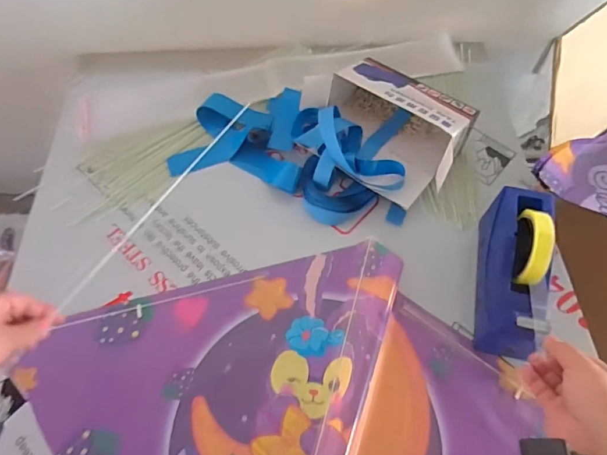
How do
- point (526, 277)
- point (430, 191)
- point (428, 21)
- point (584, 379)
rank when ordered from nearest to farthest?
point (584, 379), point (526, 277), point (430, 191), point (428, 21)

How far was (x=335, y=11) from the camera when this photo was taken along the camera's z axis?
2.936 ft

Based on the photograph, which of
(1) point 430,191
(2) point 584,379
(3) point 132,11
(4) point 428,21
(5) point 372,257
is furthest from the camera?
(3) point 132,11

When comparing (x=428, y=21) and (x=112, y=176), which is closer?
(x=112, y=176)

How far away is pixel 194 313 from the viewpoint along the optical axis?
62.2cm

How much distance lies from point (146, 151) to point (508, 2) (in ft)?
2.288

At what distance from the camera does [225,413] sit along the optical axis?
55.8 cm

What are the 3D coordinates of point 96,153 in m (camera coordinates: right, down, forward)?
(-0.343, -0.123, 0.770)

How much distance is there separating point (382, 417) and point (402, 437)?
0.031 metres

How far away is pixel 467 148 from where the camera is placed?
75.9cm

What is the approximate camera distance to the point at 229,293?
634 millimetres

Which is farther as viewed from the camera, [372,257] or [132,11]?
[132,11]

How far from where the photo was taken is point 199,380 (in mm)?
578

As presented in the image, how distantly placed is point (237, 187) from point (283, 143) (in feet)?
0.335

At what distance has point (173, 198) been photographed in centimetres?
71.5

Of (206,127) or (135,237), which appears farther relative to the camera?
(206,127)

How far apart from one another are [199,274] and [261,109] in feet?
1.053

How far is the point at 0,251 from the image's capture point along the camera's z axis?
943 millimetres

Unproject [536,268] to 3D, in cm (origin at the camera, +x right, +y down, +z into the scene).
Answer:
(27.2, 4.8, 54.2)

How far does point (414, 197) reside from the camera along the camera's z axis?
67.9 cm

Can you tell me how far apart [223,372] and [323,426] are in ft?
0.455

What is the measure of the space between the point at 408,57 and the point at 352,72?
0.659ft

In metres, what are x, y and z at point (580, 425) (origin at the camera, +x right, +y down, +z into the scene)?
(0.228, 0.163, 0.383)
